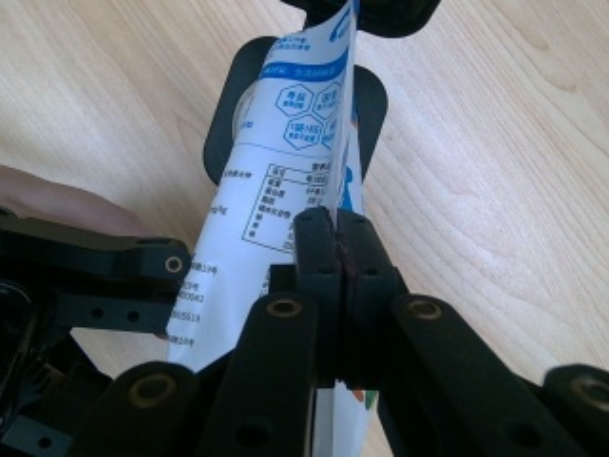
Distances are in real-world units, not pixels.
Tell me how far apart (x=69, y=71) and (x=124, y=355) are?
0.605 feet

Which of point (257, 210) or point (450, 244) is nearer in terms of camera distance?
point (257, 210)

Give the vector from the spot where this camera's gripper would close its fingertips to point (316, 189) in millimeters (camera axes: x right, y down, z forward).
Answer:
(-2, -21, 22)

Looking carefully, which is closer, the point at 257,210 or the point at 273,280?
the point at 273,280

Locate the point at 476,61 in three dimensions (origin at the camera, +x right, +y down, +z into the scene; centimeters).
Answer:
(11.2, -10.9, 27.1)

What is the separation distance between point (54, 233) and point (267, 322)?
0.088 metres

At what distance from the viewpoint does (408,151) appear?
0.270 meters

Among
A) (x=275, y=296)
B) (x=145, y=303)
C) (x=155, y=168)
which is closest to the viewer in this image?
(x=275, y=296)

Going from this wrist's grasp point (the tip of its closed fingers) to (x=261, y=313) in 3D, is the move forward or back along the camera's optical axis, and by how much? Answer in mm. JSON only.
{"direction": "back", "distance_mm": 40}

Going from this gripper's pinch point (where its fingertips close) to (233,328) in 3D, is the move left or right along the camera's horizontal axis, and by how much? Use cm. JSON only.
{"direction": "left", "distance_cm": 2.6}

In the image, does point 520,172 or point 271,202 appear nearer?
point 271,202

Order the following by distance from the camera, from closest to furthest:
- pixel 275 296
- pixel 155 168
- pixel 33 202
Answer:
pixel 275 296 < pixel 33 202 < pixel 155 168

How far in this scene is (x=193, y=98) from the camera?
0.261 meters

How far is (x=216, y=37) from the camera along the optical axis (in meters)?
0.261

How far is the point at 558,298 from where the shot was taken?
0.915ft

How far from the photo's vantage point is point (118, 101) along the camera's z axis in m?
0.258

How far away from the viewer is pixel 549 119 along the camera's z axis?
27.5cm

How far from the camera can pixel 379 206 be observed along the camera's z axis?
0.270 meters

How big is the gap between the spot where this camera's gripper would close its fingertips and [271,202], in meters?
0.030

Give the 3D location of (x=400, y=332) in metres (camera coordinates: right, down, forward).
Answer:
(0.016, 0.018, 0.071)

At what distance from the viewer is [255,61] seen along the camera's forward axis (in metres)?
0.182

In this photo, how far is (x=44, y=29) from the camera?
10.01 inches

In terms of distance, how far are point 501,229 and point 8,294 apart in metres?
0.268

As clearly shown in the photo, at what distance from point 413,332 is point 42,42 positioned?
0.962ft

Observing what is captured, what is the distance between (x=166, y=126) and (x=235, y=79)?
0.097 metres

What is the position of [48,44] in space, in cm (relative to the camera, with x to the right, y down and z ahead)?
(-16.2, -11.6, 25.5)
